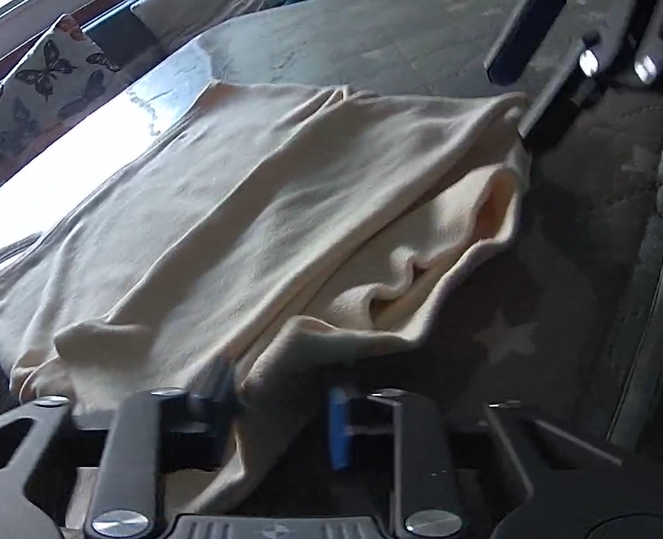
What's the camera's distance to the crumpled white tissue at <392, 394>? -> Crumpled white tissue not visible
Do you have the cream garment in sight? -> Yep
